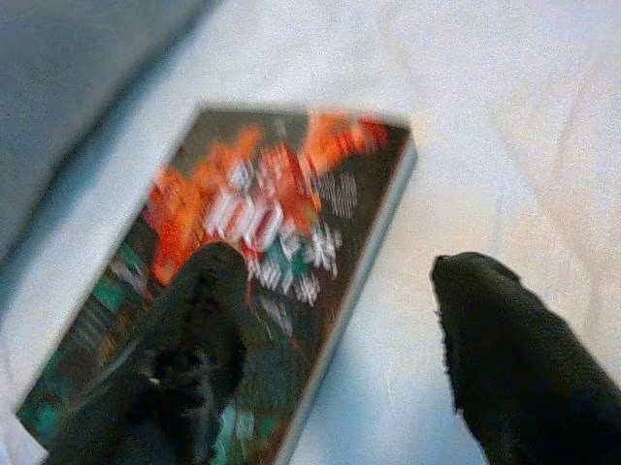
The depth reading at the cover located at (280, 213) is 0.19 m.
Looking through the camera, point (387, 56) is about 0.23 m away.
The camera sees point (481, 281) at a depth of 0.08 m.
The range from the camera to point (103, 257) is 0.24 m.
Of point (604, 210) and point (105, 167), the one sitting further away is point (105, 167).
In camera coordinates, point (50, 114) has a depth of 0.27 m.
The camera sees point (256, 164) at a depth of 0.22 m.
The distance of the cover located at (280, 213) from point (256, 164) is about 0.04 m.
